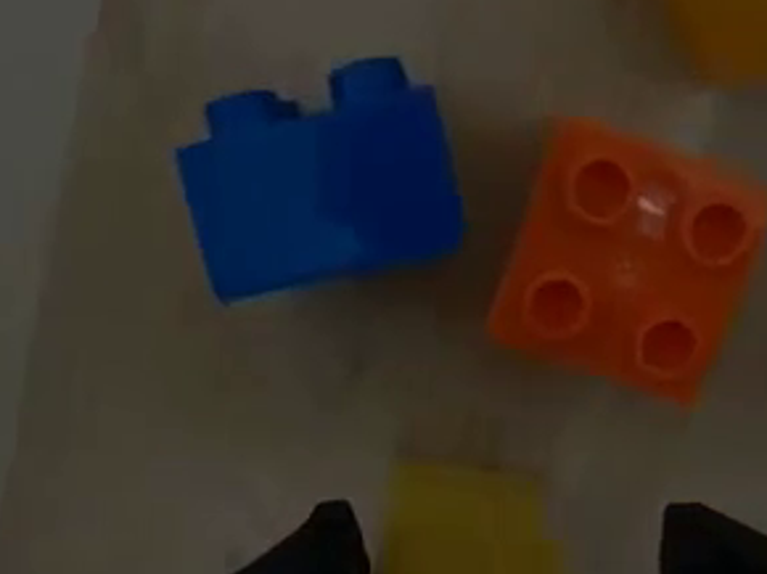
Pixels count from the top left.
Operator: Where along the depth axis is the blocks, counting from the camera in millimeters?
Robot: around 99 millimetres
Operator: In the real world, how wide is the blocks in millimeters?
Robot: around 20 millimetres
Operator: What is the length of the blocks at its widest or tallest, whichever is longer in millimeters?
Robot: around 31 millimetres
